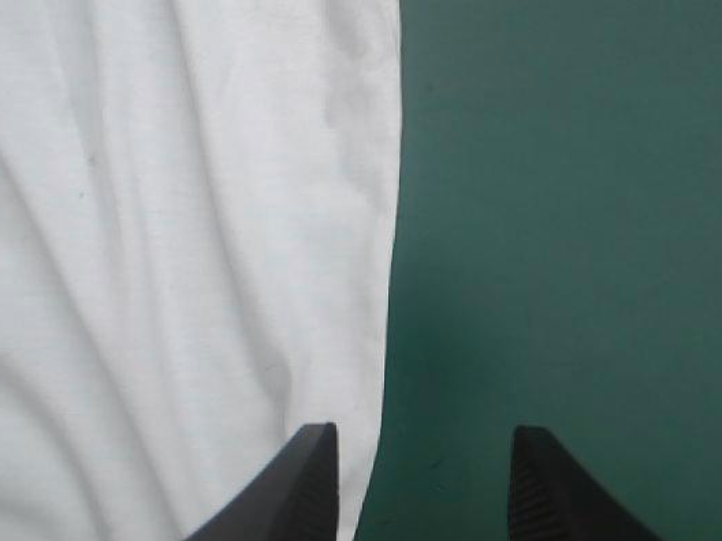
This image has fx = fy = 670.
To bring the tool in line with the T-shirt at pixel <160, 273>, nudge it left.
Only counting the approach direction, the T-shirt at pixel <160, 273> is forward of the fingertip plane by 15.4 cm.
